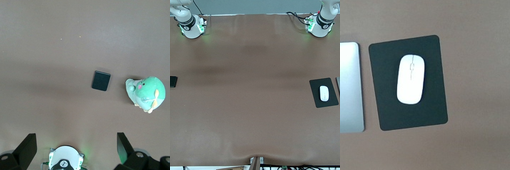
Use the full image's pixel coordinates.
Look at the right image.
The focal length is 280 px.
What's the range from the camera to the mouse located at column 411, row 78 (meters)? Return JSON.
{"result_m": 0.630}

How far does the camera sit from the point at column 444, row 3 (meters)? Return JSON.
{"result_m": 0.642}

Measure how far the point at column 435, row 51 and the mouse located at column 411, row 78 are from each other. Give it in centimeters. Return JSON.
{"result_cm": 8.3}

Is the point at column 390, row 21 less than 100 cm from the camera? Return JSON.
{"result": true}

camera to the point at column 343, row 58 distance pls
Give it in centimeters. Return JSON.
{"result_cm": 63.0}

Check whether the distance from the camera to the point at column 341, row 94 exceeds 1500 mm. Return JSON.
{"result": false}

